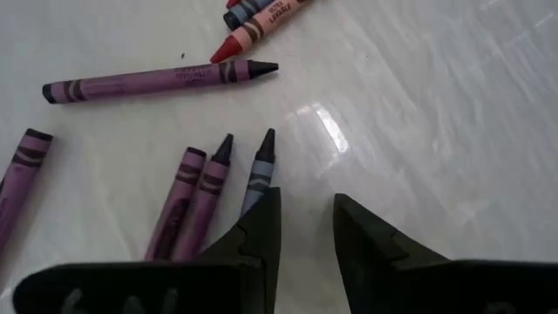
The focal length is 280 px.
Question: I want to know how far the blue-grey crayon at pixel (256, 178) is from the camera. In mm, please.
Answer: 105

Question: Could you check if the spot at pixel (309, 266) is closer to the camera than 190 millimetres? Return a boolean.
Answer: true

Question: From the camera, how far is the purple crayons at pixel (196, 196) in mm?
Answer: 104

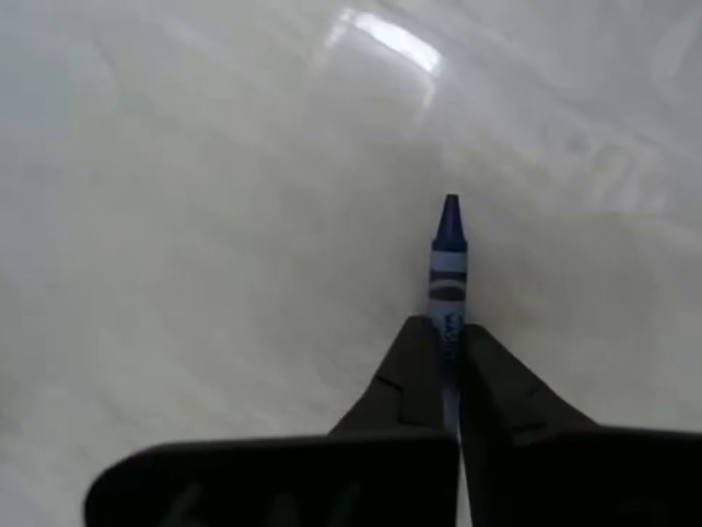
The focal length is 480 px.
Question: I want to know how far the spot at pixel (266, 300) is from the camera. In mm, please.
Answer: 91

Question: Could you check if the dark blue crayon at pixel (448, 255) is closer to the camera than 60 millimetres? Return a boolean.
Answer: false

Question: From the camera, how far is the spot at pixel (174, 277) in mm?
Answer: 93

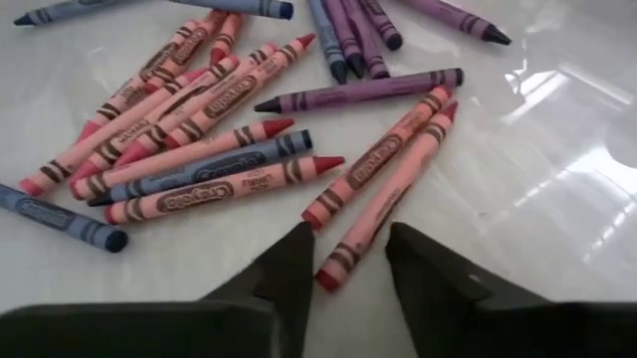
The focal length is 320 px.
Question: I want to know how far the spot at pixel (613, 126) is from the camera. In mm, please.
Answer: 113

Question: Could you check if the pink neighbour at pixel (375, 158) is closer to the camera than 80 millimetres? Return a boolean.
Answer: false

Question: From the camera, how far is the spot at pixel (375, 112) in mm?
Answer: 125

